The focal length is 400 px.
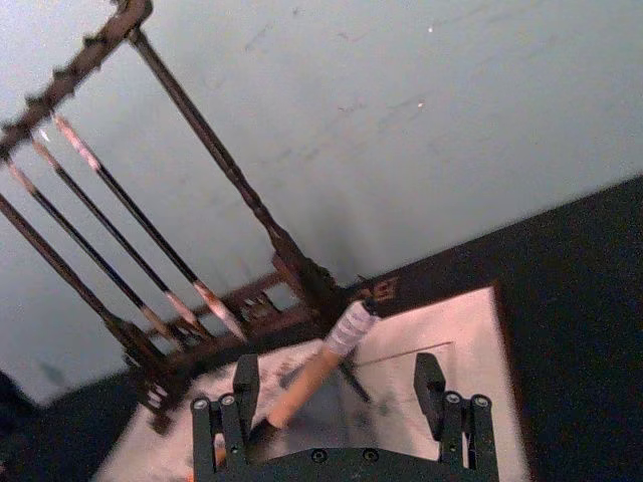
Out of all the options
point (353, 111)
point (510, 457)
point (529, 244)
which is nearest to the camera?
point (510, 457)

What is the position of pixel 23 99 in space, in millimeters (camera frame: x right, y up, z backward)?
(-356, 171, -472)

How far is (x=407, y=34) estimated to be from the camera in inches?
13.42

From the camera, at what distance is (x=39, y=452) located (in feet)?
2.092

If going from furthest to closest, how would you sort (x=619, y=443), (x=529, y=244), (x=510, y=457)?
1. (x=529, y=244)
2. (x=510, y=457)
3. (x=619, y=443)

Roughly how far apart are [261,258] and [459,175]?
26.0 centimetres

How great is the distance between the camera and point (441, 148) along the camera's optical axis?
0.385 metres

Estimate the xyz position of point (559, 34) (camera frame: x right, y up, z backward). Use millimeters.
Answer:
(193, 167, -315)

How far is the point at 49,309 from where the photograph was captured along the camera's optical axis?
0.685m

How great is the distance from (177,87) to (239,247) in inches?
9.71

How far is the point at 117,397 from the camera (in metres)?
0.635

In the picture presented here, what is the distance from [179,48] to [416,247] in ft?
1.064

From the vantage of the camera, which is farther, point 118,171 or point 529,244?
point 118,171

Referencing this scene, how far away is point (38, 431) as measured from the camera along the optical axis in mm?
726

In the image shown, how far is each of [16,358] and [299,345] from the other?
0.711 meters

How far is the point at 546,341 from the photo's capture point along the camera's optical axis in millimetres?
268

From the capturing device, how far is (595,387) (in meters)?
0.227

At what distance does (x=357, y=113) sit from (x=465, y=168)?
11.9 cm

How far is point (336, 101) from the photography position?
0.385 meters

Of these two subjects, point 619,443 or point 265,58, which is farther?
point 265,58

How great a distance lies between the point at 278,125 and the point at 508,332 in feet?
0.947

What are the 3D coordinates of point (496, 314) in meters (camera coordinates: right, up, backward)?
(0.140, -0.058, -0.309)

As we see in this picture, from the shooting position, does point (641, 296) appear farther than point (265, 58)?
No
